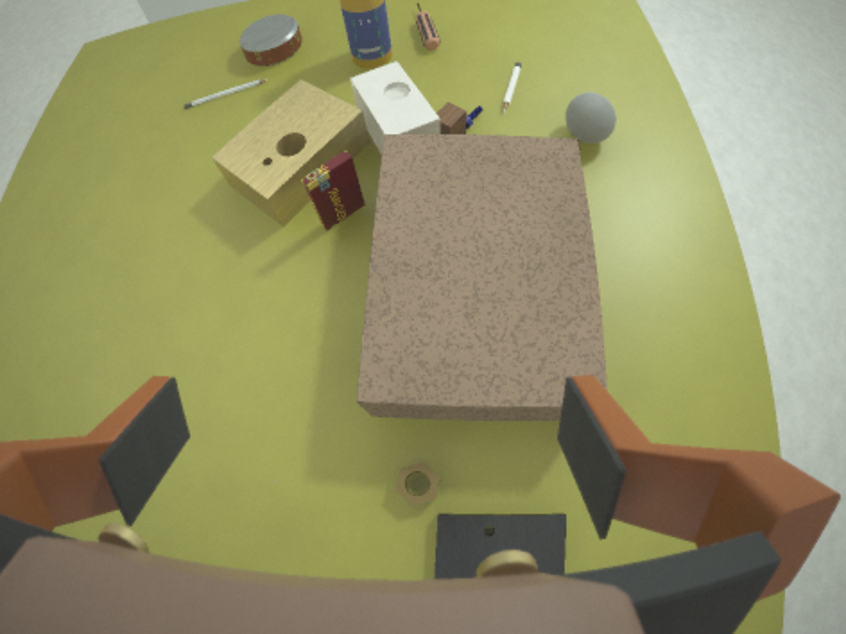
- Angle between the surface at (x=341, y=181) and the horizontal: 90 degrees
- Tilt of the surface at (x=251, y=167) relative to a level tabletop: 0 degrees
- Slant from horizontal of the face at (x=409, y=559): 0 degrees
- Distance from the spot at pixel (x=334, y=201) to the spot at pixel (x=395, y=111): 10.9 cm
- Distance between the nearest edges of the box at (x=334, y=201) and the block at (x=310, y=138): 3.1 cm
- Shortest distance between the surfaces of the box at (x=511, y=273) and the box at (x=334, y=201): 2.5 cm
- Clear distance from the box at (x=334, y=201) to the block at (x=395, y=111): 4.4 cm
